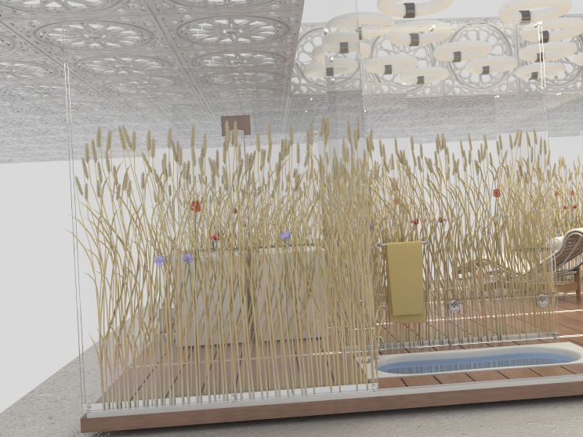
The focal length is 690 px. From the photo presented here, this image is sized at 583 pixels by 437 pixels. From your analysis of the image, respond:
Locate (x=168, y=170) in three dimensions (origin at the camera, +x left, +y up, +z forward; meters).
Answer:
(0.75, 0.29, 4.26)

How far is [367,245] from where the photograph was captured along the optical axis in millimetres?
4303

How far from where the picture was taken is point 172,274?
427 centimetres

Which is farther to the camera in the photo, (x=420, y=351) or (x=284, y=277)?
(x=420, y=351)

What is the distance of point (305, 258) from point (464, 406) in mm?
1409

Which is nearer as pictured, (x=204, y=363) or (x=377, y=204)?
(x=204, y=363)

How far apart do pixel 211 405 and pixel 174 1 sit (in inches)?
97.7

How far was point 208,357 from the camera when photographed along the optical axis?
168 inches

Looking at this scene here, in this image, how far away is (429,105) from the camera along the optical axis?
557 centimetres

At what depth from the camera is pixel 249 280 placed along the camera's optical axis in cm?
428

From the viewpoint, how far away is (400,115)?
556cm

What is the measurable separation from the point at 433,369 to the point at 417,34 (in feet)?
8.67

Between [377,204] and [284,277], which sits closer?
[284,277]

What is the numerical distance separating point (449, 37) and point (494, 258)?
183 cm

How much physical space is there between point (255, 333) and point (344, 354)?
0.57 metres

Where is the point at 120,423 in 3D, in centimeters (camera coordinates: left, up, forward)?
(103, -124, 428)

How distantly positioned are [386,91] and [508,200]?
133cm

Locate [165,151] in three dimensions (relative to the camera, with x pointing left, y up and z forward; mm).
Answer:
(765, 409, 4261)

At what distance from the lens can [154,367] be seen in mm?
4262

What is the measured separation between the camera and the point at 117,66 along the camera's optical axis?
4248 mm

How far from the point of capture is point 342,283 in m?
4.30
